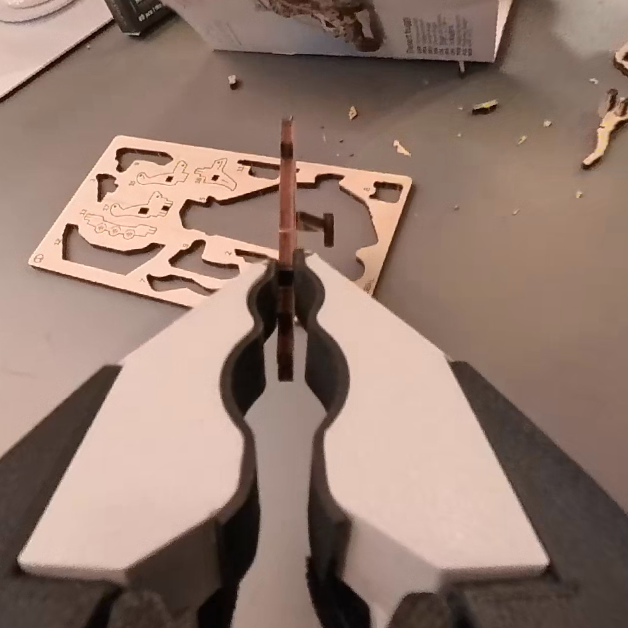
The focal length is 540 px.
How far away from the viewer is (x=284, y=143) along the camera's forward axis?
160 mm

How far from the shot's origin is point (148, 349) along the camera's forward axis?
9.7 cm

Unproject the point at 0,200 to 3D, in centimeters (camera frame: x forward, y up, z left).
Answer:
(28.6, 6.2, 17.3)

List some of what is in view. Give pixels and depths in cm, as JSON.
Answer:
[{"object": "paper guide", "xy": [325, 1], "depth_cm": 25.5}]

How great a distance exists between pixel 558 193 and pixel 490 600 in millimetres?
212

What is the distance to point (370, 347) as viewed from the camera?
0.099 meters

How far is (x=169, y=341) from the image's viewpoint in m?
0.099

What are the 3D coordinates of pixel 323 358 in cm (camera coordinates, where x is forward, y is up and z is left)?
(10.0, -0.8, -0.1)

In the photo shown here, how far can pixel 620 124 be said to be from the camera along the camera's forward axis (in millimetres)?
248

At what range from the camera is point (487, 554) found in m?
0.066

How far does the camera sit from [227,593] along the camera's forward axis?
173mm

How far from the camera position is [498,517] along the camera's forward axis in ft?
0.230
